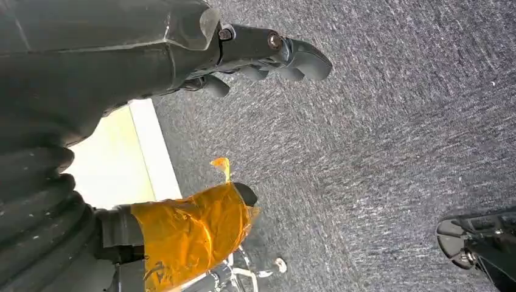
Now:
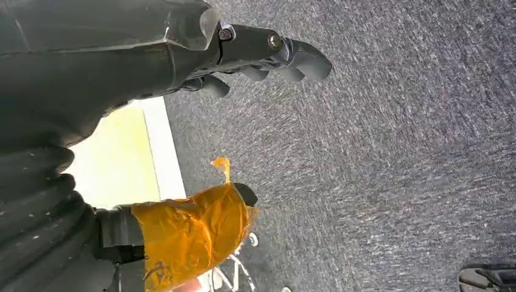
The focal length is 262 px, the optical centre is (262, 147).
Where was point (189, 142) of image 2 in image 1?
[176, 125]
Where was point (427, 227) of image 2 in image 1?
[407, 187]
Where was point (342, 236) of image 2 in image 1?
[330, 203]
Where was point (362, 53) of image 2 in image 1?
[341, 22]
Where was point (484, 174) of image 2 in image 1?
[458, 131]
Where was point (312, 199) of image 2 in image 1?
[299, 171]
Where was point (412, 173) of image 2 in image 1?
[392, 136]
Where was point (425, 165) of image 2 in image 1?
[404, 127]
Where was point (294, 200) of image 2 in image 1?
[282, 173]
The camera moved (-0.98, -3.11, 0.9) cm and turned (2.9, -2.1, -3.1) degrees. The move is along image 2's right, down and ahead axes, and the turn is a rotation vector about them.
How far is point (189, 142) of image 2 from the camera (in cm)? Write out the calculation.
In image 1: (176, 125)
Lens distortion: small
Without the rotation = (176, 125) rotated by (-2.9, 2.1, 3.1) degrees = (188, 134)
Parallax in y = 134 - 142 = -8 px, too small to triangulate
Depth ≈ 109.0 cm
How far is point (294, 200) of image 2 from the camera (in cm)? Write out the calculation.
In image 1: (282, 173)
Lens distortion: small
Without the rotation = (282, 173) rotated by (-2.9, 2.1, 3.1) degrees = (290, 188)
Parallax in y = 188 - 200 = -12 px
Pixels from centre = 188 - 147 = 41 px
Depth = (focal length * move down - pixels from centre * move ahead) / parallax = (262 * (-3.11) - 41 * 0.9) / (-12) = (-814.82 - 36.9) / (-12) = -851.72 / (-12) = 71.0 cm
